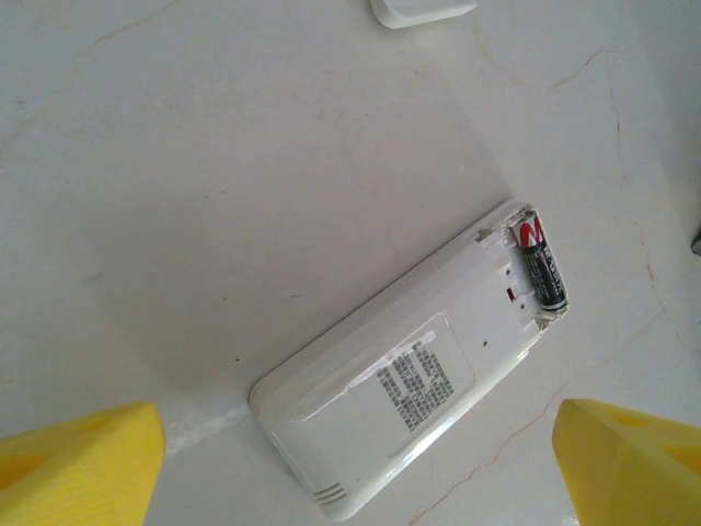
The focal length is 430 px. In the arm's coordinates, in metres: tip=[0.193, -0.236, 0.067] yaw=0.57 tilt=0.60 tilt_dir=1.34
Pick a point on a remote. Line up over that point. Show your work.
Remote: pixel (405, 384)
Spot straight below the gripper: (301, 375)
Offset right in the image ≈ 0.034 m
Offset up in the image ≈ -0.006 m
Image right, in the arm's axes = (cos(yaw), sin(yaw)) = (cos(0.57), sin(0.57)) = (0.842, 0.540)
Image up, in the arm's axes = (-sin(yaw), cos(yaw)) = (-0.540, 0.842)
Move = offset right · image right + offset up · image up = 0.034 · (0.842, 0.540) + (-0.006) · (-0.540, 0.842) = (0.032, 0.013) m
New position = tip + move = (0.193, -0.236) + (0.032, 0.013) = (0.225, -0.223) m
Distance to move = √(0.032² + 0.013²) = 0.035 m
Lined up before moving (within 0.02 m)? 0.035 ≥ 0.02, so no
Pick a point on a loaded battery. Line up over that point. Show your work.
Loaded battery: pixel (540, 269)
Spot straight below the gripper: (301, 375)
Offset right in the image ≈ 0.097 m
Offset up in the image ≈ 0.028 m
Image right, in the arm's axes = (cos(yaw), sin(yaw)) = (cos(0.57), sin(0.57)) = (0.842, 0.540)
Image up, in the arm's axes = (-sin(yaw), cos(yaw)) = (-0.540, 0.842)
Move = offset right · image right + offset up · image up = 0.097 · (0.842, 0.540) + 0.028 · (-0.540, 0.842) = (0.067, 0.076) m
New position = tip + move = (0.193, -0.236) + (0.067, 0.076) = (0.260, -0.160) m
Distance to move = √(0.067² + 0.076²) = 0.101 m
Lined up before moving (within 0.02 m)? 0.101 ≥ 0.02, so no
